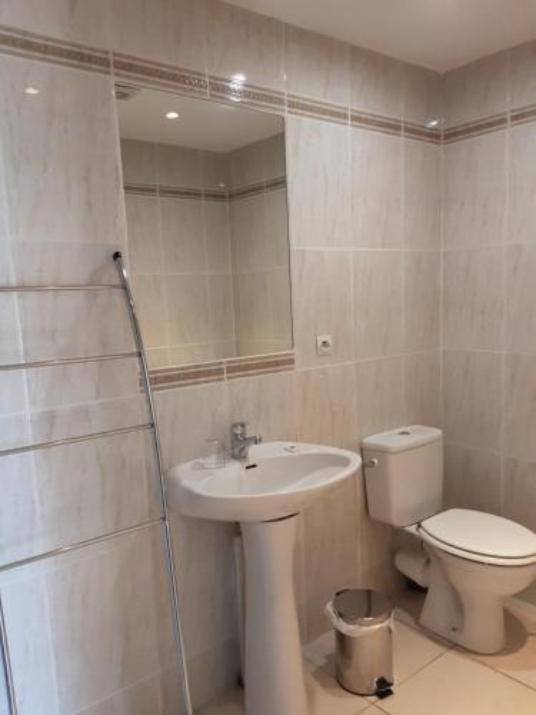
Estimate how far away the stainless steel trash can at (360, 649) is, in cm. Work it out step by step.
Edge pixels: (360, 588), (360, 696)
True size ≈ 38.7 cm
Apparent size = 696 - 588 = 108 px
Focal length ≈ 540 px
Depth = focal length × true size / apparent size = 540 × 38.7 / 108 = 193.5 cm
